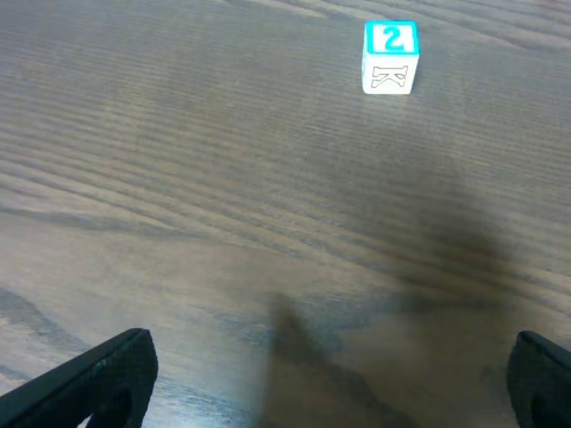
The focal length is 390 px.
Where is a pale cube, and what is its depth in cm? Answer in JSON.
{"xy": [390, 36], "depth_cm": 21.8}
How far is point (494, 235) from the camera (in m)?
0.193
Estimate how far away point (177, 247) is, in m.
0.191
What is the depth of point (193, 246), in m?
0.191
